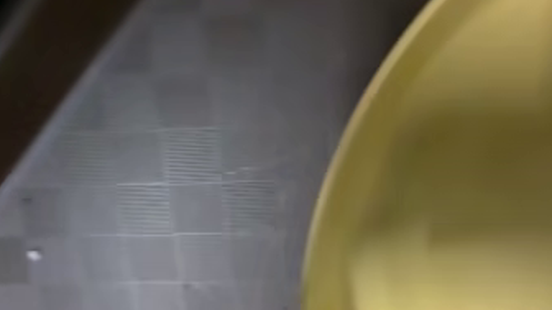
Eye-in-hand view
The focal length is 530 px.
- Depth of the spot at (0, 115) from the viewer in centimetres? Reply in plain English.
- It's 12.1cm away.
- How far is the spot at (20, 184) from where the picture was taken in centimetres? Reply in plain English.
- Looks like 13.1cm.
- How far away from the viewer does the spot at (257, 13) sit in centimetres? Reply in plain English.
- 11.3cm, roughly.
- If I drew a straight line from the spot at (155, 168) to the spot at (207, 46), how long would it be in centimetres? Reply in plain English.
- It's about 3.0cm.
